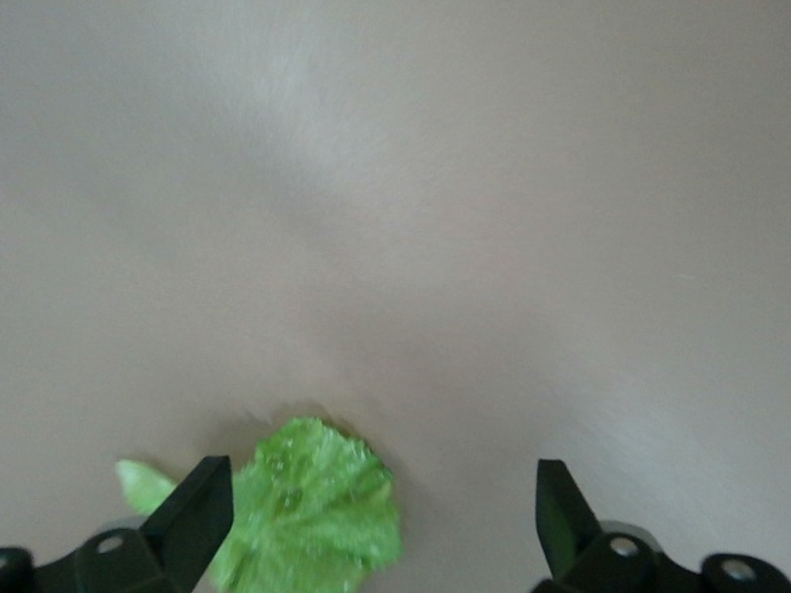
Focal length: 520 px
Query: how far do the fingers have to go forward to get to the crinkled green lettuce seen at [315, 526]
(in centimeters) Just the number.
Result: 13.6
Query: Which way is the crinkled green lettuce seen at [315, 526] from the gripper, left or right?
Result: left
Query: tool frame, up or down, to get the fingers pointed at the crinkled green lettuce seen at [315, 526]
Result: down
